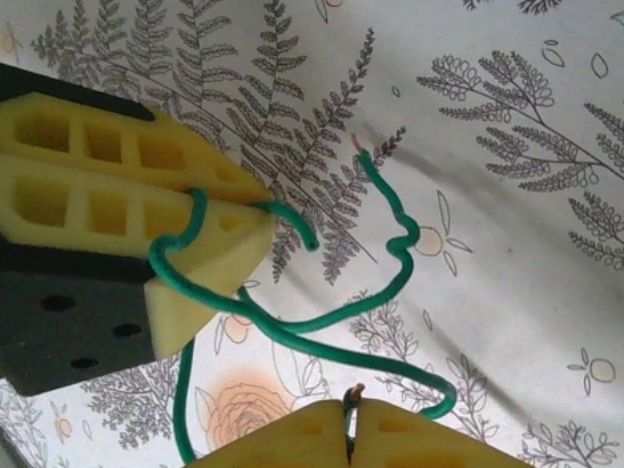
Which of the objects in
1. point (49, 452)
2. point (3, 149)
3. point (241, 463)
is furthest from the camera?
point (49, 452)

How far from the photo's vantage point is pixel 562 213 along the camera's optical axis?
120mm

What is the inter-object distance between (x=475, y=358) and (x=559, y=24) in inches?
3.32

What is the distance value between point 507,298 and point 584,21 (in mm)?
67

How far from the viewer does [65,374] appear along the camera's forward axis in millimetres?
121

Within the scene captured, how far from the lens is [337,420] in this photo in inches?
3.19

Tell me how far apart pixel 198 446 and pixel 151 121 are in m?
0.120

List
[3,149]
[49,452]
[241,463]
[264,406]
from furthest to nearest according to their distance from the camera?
[49,452]
[264,406]
[3,149]
[241,463]

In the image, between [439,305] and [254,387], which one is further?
[254,387]

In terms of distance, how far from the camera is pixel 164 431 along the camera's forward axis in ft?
0.641

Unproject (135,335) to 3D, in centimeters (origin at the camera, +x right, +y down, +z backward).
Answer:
(-3.8, 2.2, -11.3)

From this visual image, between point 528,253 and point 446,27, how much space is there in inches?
2.38

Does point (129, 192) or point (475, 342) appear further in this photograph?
point (475, 342)

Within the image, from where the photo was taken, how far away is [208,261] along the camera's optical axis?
0.108 meters

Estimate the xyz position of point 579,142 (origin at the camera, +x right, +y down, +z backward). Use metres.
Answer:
(0.062, -0.021, -0.116)

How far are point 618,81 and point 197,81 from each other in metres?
0.122

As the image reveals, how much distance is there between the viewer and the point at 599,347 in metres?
0.119

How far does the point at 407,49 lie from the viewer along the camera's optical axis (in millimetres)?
134

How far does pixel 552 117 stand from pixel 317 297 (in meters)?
0.081

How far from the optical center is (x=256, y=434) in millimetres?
78

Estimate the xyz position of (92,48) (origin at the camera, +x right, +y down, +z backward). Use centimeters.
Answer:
(-8.0, -6.8, -19.2)

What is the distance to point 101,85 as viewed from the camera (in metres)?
0.192
